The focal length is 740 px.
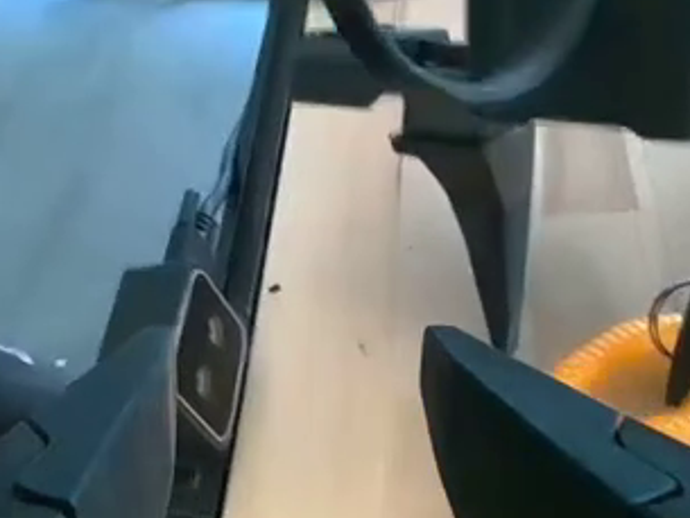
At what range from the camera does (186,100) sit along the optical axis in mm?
1655

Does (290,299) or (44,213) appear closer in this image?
(290,299)

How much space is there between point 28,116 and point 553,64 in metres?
1.84

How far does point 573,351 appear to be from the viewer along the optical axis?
240mm

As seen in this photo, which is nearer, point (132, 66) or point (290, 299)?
point (290, 299)

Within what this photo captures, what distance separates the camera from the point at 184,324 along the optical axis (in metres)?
0.21

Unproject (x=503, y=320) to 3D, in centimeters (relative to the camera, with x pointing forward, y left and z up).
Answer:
(24.1, -4.9, -1.9)

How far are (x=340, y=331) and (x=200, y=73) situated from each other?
156.5cm

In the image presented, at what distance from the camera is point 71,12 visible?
2.04 metres

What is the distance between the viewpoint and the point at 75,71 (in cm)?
183.8

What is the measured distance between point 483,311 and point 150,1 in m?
1.97

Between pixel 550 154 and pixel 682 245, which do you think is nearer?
pixel 682 245

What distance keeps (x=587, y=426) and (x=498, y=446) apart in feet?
0.04

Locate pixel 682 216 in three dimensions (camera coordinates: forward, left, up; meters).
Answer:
(0.263, -0.112, 0.015)

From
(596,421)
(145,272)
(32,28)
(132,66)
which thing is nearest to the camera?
(596,421)

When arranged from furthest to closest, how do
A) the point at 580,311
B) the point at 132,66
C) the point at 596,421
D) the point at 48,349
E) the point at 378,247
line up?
1. the point at 132,66
2. the point at 48,349
3. the point at 378,247
4. the point at 580,311
5. the point at 596,421

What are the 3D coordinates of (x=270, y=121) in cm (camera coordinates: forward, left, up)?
(33.7, 3.5, 6.4)

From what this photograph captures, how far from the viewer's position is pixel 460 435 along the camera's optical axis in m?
0.09

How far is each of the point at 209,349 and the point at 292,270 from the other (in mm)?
65

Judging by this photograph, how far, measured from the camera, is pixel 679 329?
0.22 metres

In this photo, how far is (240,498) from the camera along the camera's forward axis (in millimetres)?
230

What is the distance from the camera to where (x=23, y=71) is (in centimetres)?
189.5

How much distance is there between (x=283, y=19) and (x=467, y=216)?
201 mm
